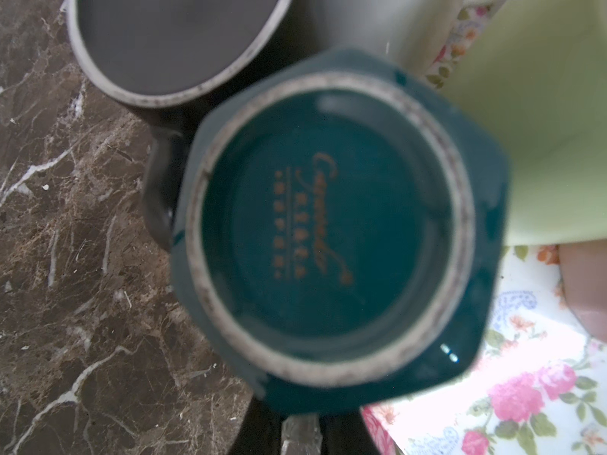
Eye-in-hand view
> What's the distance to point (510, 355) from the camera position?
About 5.2 in
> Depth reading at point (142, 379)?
About 7.0 in
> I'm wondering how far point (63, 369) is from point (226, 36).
About 9.9 in
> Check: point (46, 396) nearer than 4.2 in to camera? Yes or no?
No
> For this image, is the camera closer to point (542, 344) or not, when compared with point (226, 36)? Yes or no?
No
